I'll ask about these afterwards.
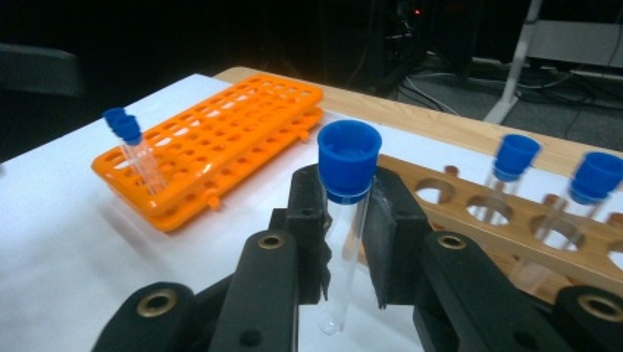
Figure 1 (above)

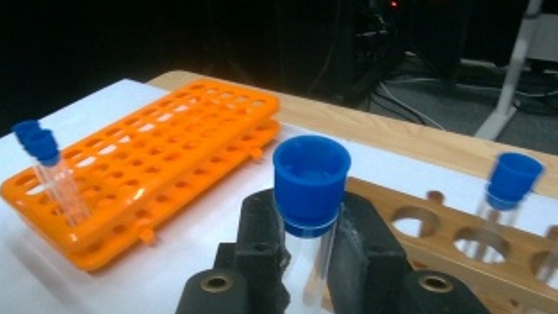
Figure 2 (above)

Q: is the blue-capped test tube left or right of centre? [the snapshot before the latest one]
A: left
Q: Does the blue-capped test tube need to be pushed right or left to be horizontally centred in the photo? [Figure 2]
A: right
